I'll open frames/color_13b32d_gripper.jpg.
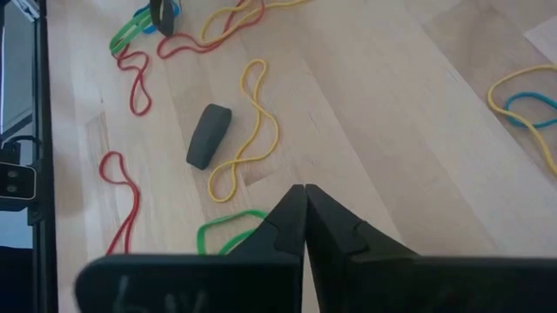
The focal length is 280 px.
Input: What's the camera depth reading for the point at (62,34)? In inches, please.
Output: 16.9
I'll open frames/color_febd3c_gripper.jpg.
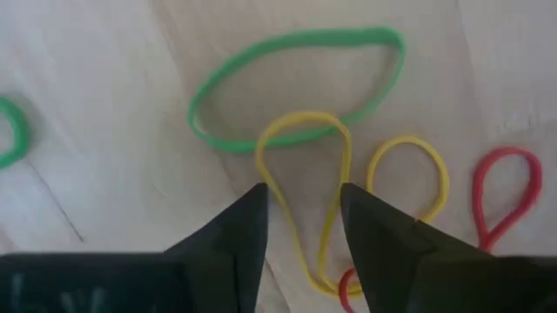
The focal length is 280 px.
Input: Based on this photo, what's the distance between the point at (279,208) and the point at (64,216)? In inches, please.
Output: 3.2
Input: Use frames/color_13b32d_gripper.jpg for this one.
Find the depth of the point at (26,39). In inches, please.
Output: 18.0
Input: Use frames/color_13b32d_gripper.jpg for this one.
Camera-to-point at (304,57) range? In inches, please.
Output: 10.2
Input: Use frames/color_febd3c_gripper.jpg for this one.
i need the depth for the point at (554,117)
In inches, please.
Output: 3.8
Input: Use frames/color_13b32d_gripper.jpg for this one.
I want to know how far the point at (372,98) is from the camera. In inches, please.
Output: 8.9
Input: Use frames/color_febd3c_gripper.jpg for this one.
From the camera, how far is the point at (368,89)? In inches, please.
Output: 3.7
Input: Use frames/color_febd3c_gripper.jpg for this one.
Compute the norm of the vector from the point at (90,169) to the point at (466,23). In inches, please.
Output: 5.4
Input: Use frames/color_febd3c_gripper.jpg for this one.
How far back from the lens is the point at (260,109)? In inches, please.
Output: 3.8
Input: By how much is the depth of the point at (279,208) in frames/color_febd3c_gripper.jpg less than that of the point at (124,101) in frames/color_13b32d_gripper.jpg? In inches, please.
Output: 8.9
